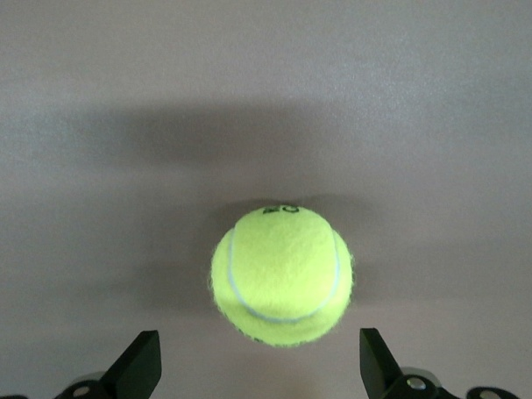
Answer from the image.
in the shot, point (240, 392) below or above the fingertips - below
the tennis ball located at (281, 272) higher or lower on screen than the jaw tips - higher
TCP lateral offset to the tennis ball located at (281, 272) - 0.4 in to the right
